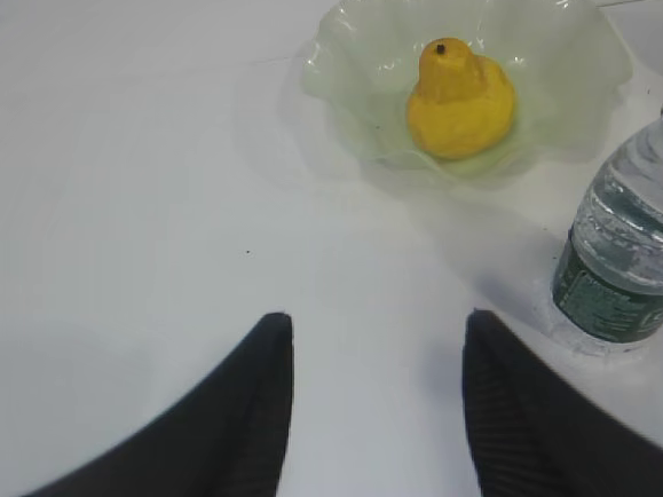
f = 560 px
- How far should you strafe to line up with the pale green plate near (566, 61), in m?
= right 0.142
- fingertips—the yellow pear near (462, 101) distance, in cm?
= 26.1
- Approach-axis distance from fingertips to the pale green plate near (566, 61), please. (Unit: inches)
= 12.8
